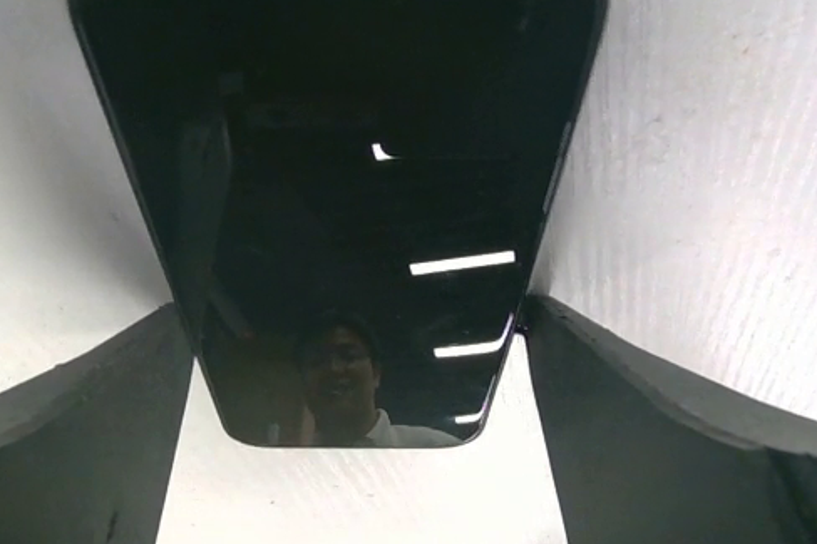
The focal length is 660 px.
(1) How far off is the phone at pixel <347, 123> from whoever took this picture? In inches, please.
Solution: 3.9 in
